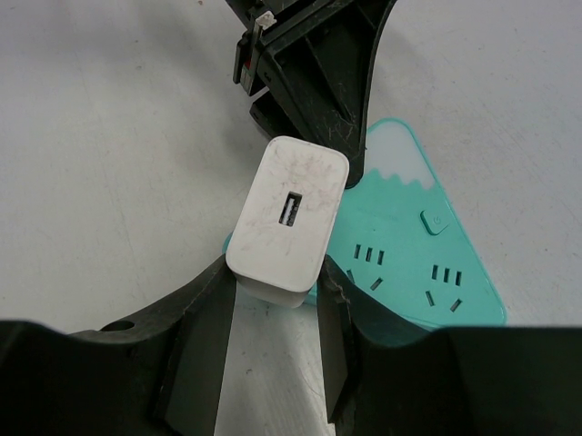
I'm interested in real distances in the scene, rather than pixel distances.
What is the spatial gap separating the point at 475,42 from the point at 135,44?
32.2 cm

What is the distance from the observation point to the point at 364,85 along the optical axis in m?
0.191

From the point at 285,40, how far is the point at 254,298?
13.9 centimetres

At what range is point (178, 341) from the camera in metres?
0.071

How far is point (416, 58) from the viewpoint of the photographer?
329 mm

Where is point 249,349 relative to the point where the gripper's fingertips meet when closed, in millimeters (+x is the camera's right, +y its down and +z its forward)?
(-16, 52, 45)

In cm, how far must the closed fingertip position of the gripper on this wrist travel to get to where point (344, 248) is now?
5.4

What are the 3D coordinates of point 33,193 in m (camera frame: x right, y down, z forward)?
(-0.168, -0.019, 0.229)

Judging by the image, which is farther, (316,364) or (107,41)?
(107,41)

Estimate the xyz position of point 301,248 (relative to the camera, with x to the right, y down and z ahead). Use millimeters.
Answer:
(3, 8, 118)

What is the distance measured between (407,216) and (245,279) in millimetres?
117

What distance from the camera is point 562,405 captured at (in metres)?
0.030

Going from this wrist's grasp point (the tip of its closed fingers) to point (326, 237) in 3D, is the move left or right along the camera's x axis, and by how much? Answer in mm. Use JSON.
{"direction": "right", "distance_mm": 18}

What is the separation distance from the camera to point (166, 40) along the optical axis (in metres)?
0.313

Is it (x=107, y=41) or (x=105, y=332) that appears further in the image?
(x=107, y=41)

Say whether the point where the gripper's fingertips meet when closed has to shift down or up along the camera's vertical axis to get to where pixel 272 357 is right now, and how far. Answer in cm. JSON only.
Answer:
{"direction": "down", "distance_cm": 5.6}

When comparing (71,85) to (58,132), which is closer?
(58,132)

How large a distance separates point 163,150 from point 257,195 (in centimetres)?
15.9

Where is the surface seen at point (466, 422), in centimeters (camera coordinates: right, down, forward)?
(1.6, 1.8, 3.1)

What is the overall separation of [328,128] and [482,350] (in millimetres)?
168

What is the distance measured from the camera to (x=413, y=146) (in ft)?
0.691

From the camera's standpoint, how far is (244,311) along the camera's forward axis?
204mm

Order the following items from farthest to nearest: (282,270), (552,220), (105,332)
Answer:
1. (552,220)
2. (282,270)
3. (105,332)

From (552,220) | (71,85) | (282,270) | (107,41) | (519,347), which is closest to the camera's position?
(519,347)

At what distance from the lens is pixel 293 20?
0.562ft

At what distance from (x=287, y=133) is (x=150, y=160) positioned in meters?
0.099

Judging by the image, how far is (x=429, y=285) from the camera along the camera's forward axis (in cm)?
18.6
